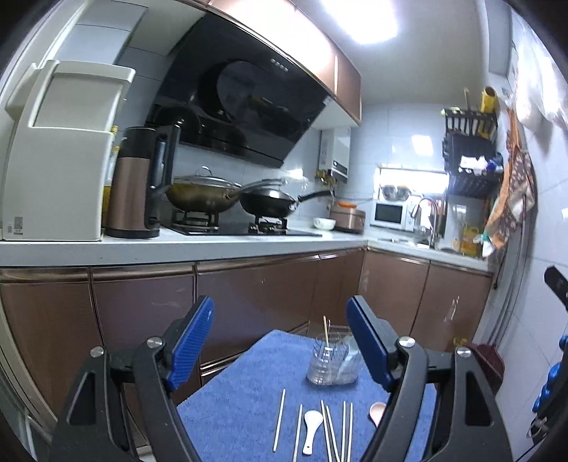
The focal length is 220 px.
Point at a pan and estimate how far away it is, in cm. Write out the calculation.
Pixel: (271, 203)
Endpoints: (285, 217), (286, 193)
Span in pixels = sqrt((286 - 285)^2 + (217 - 193)^2) = 24 px
Real span: about 12.0 cm
Distance from the camera = focal length * real span / span in pixels = 220 * 12.0 / 24 = 110.0 cm
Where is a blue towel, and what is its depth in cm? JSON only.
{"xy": [229, 419], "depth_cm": 33.3}
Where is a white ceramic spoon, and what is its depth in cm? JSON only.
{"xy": [312, 417], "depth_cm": 35.9}
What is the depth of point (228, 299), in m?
0.590
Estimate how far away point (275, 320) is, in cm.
76.9
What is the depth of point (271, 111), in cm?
91.3
